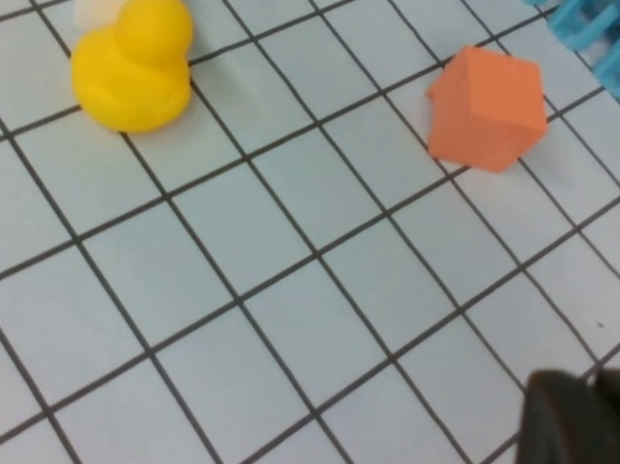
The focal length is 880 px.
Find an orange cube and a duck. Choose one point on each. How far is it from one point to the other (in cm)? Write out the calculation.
Orange cube: pixel (487, 107), depth ≈ 35.6 cm
Duck: pixel (134, 60), depth ≈ 33.0 cm
Offset across the image ≈ 14.0 cm
Depth offset = 35.6 - 33.0 = 2.6 cm
Straight-line distance = √(offset across the image² + depth offset²) = √(14.0² + 2.6²) = 14.2 cm
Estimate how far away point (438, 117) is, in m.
0.381
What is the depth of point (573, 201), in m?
0.393
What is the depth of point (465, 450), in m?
0.322
